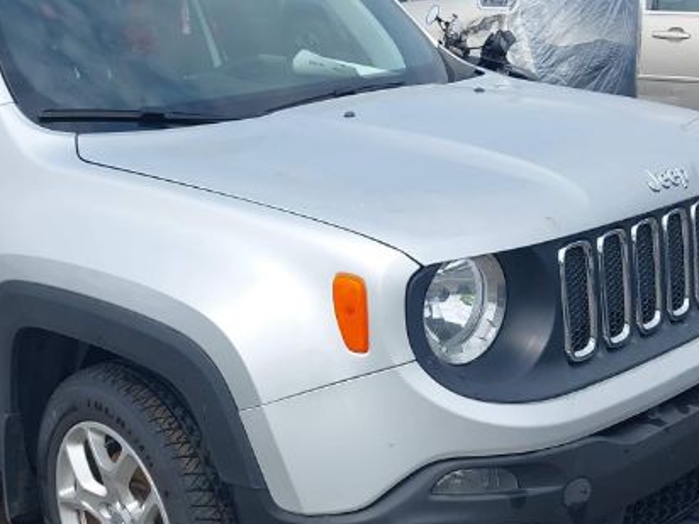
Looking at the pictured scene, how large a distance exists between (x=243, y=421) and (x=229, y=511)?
305 millimetres

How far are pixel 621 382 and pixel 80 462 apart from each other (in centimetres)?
137

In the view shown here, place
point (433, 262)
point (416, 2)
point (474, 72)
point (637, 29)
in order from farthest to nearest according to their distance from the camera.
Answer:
point (416, 2) > point (637, 29) > point (474, 72) > point (433, 262)

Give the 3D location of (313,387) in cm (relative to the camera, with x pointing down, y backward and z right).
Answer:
(26, -265, -7)

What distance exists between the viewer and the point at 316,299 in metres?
2.67

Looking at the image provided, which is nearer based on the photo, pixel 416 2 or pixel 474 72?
pixel 474 72

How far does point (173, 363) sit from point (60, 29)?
127 centimetres

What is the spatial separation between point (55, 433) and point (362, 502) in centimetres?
101

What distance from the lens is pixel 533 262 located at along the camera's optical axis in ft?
9.23

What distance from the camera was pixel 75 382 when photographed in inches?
126

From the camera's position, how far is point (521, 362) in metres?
2.78

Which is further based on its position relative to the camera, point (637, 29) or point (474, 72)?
point (637, 29)

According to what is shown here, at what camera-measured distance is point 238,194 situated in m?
2.94

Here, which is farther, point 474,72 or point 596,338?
point 474,72

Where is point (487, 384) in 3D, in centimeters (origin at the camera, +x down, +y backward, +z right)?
(25, -272, 28)

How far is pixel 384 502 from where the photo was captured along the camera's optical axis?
266cm

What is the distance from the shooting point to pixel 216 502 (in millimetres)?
2909

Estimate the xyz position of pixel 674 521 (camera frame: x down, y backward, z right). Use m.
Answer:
(0.62, -3.16, 0.77)

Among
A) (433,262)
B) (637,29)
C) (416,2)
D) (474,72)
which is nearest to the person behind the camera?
(433,262)

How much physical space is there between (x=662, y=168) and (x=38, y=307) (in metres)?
1.54

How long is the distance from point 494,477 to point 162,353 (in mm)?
771

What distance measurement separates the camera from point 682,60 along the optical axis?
966 cm

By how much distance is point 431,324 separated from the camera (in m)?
2.73
